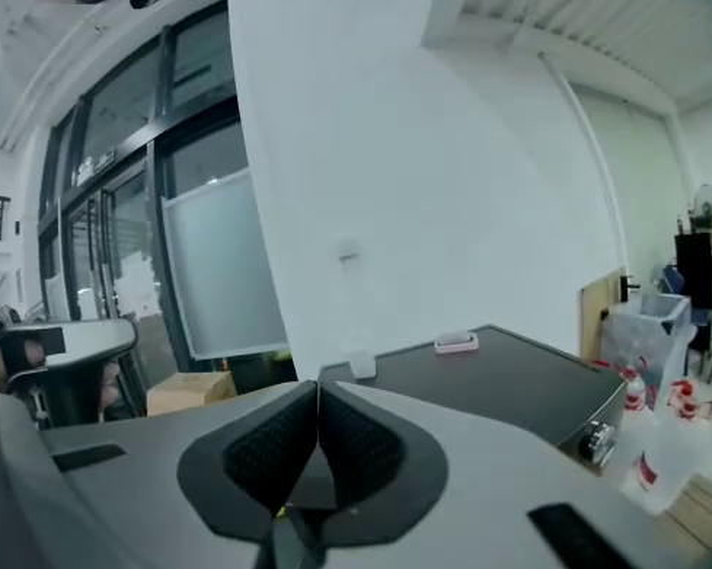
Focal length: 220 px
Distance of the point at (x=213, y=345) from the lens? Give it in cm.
~125.1 centimeters

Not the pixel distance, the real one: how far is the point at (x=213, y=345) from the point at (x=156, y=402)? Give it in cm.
~51.0 centimeters

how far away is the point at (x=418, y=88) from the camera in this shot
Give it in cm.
~88.6 centimeters

